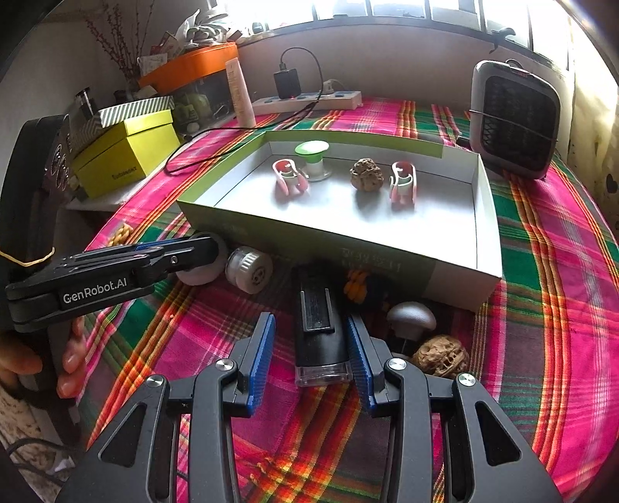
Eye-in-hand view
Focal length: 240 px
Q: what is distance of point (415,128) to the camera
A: 0.296 metres.
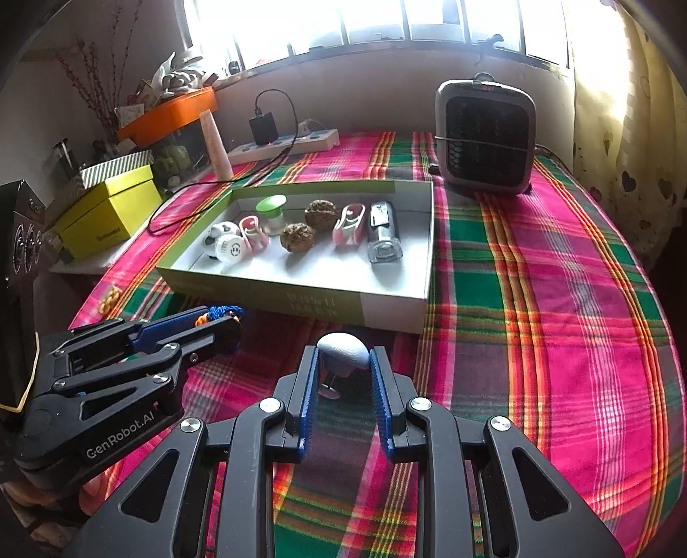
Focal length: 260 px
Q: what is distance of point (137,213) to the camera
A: 0.401 metres.
